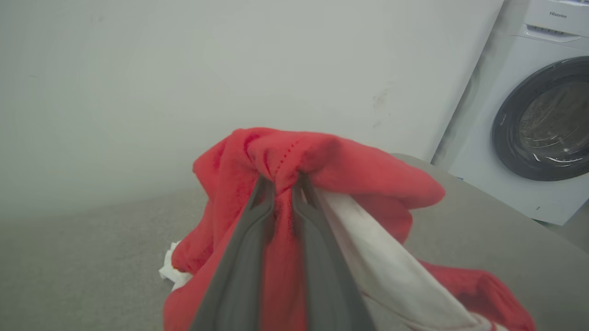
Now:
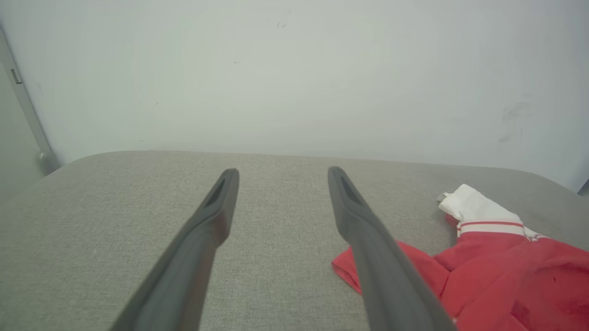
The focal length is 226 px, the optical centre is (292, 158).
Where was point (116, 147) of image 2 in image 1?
out of view
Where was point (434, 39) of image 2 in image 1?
[304, 37]
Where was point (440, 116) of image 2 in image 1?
[322, 117]
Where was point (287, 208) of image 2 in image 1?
[114, 320]
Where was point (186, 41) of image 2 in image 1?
out of view
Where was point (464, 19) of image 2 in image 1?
[331, 17]
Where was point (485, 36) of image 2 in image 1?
[352, 34]
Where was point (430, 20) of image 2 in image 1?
[297, 16]
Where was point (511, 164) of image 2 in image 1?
[387, 150]
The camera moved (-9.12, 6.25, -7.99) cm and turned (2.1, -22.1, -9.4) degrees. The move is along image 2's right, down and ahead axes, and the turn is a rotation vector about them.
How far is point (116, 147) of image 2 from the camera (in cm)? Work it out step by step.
Match in image 1: out of view, so can't triangulate
Depth ≈ 64.5 cm
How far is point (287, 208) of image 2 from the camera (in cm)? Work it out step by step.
Match in image 1: (114, 320)
Lens distortion: too large to triangulate
Depth ≈ 31.6 cm
